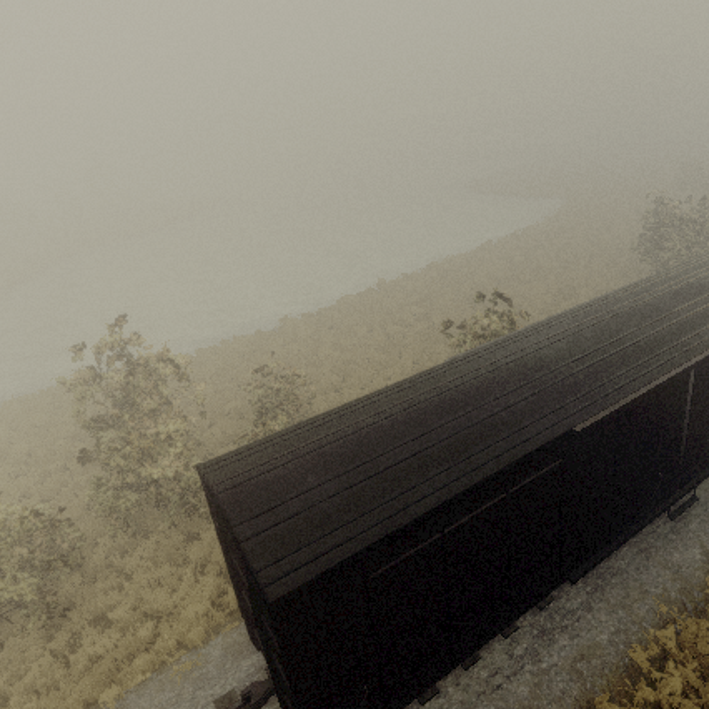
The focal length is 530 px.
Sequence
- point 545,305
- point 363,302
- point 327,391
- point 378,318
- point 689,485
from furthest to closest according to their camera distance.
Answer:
1. point 363,302
2. point 378,318
3. point 545,305
4. point 327,391
5. point 689,485

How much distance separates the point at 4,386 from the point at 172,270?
766 inches

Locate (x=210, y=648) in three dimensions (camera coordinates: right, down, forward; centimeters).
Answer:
(-304, 631, 1236)

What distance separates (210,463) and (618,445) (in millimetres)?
7507

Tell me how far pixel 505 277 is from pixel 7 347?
2951cm

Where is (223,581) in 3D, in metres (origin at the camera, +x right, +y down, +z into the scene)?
(-3.21, 5.66, 14.24)

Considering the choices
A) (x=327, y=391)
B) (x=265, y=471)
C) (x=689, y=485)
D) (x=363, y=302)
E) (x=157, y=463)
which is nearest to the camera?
(x=265, y=471)

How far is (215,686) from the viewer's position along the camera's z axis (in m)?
11.3

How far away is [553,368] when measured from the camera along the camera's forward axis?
10271mm

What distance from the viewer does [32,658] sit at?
13.1 metres

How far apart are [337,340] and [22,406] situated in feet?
44.3

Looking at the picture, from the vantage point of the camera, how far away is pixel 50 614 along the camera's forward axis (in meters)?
13.7

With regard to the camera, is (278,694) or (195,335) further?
(195,335)

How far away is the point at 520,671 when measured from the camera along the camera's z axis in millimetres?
10471

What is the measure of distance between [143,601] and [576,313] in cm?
1268

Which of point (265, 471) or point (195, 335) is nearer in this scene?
point (265, 471)

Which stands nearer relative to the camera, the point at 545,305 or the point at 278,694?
the point at 278,694

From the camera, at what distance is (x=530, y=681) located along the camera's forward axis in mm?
10274

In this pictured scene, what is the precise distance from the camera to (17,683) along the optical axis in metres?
12.5
